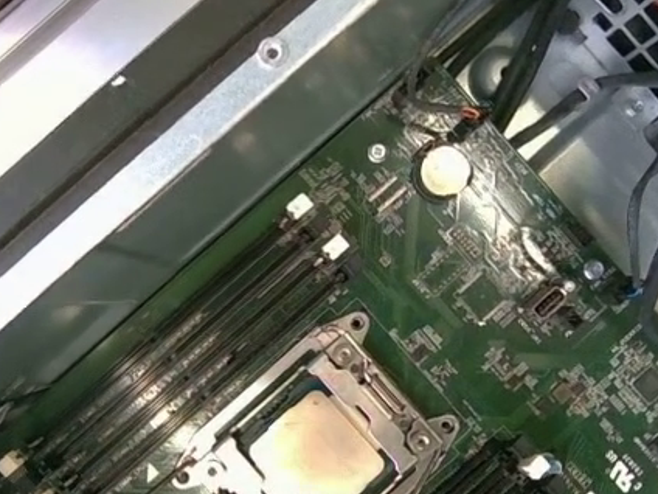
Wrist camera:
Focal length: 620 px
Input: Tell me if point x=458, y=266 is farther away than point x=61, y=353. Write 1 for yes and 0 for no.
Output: 1
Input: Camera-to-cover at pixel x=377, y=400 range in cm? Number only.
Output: 24.2
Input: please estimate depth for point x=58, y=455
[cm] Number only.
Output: 23.4
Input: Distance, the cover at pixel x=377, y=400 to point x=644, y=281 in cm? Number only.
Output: 10.8
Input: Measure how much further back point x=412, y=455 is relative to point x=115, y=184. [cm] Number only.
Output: 14.1
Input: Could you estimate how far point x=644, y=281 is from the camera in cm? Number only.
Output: 23.1
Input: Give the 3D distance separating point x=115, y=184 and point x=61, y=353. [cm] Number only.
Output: 13.6
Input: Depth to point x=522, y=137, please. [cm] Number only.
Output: 27.4
